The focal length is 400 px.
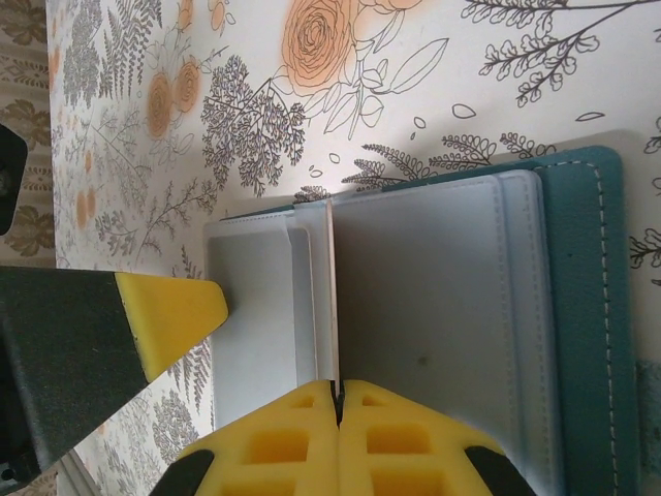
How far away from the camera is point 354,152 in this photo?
0.13 meters

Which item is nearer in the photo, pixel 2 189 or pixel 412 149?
pixel 412 149

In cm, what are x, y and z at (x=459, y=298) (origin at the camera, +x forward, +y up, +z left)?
(9.9, -1.2, -3.1)

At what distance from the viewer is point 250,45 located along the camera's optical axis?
0.566ft

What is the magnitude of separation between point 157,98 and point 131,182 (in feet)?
0.23

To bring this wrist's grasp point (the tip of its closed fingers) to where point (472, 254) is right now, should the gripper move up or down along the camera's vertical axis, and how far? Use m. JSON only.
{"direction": "up", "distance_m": 0.034}

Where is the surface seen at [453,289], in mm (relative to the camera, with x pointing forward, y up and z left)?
(100, -10, -30)

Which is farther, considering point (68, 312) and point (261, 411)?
point (68, 312)

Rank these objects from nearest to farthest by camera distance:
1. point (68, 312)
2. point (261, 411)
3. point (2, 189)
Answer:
point (261, 411) → point (68, 312) → point (2, 189)

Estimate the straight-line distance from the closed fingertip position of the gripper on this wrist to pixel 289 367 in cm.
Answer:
5.4

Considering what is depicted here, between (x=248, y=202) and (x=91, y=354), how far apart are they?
0.281 feet

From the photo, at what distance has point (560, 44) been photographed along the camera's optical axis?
8.6cm

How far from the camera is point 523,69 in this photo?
0.302 feet

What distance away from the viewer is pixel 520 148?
93 mm

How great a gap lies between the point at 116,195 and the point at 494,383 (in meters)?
0.31

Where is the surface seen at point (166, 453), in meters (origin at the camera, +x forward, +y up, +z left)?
(0.258, -0.133, 0.108)

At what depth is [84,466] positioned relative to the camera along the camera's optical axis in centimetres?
43.8

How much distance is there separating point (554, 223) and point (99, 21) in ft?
1.29

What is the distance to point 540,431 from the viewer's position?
0.09m

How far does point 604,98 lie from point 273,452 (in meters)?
0.09

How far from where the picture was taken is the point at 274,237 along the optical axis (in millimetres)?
151

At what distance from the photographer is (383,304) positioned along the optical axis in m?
0.12

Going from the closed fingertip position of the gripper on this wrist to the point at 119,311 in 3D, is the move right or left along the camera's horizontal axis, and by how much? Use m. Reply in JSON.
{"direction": "left", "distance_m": 0.067}

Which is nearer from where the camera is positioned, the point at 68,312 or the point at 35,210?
the point at 68,312

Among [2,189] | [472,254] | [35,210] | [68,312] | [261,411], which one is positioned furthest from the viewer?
[35,210]

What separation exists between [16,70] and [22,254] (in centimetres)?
24.4

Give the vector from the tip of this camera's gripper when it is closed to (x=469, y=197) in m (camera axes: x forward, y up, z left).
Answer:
(0.004, 0.048, -0.032)
